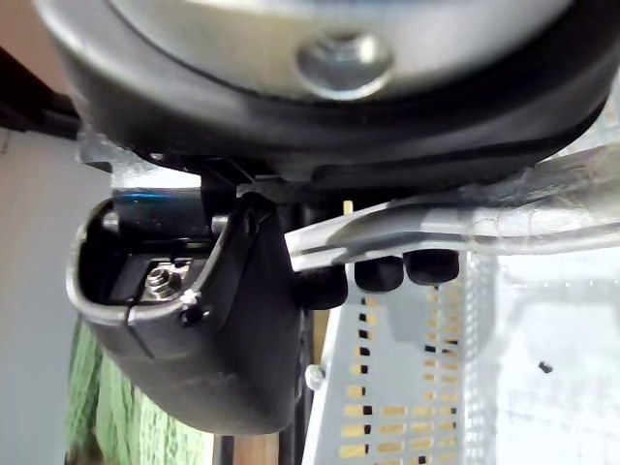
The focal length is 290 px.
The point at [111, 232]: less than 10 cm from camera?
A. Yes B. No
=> A
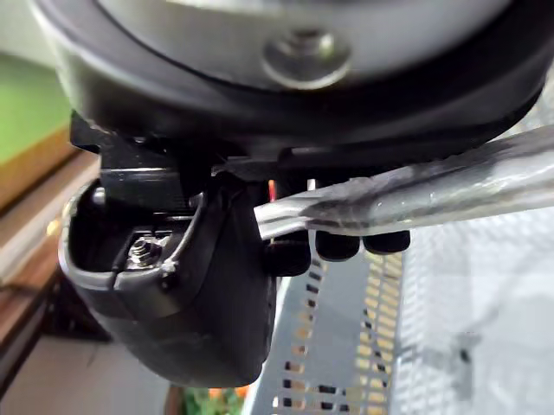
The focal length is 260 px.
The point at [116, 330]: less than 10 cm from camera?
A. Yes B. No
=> A
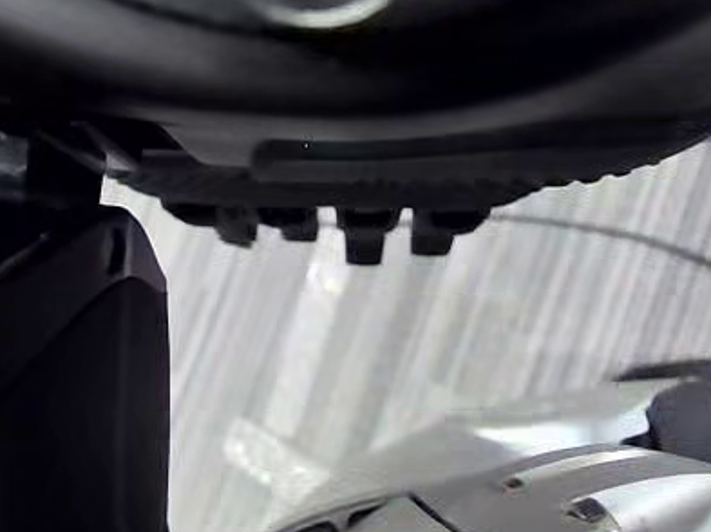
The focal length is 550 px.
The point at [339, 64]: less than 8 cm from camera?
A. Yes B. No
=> A
